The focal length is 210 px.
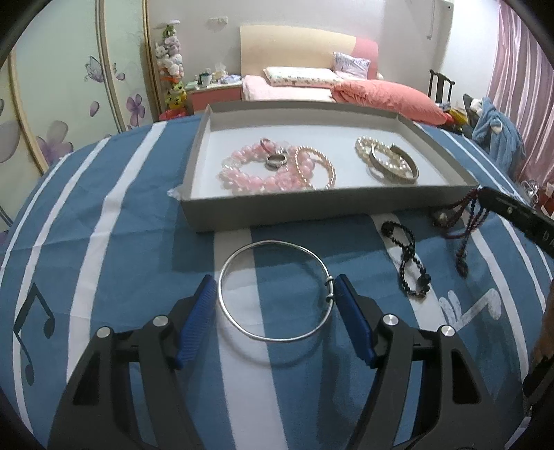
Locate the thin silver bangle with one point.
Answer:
[277,291]

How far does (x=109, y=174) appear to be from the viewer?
0.208m

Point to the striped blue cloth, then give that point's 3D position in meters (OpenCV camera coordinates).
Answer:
(114, 242), at (-0.138, 0.015, 0.143)

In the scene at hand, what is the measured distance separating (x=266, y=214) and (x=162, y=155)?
0.175 m

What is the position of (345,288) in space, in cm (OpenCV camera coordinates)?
(3.5, 3.1, 10.0)

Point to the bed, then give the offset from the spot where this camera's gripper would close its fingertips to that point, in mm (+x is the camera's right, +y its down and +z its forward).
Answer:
(312, 90), offset (277, -1085, 1268)

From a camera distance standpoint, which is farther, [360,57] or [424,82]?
[424,82]

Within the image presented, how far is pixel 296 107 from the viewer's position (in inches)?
10.95

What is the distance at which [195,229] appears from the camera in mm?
149

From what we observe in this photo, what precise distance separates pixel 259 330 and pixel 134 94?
6.110 feet

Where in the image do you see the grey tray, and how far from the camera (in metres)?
[312, 208], 0.150 metres

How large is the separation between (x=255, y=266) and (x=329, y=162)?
0.136 m

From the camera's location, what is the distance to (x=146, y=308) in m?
0.113

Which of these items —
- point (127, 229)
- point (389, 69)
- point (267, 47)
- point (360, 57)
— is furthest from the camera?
point (389, 69)

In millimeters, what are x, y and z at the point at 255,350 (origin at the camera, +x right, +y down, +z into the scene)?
(-12, 69, 104)

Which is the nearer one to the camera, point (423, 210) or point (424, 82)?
point (423, 210)

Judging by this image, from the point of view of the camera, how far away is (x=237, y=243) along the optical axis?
14.9 centimetres

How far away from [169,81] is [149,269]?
205.8cm

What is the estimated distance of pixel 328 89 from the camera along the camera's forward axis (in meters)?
1.467

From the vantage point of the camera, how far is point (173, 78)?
54.66 inches

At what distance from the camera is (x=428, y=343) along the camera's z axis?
0.059m
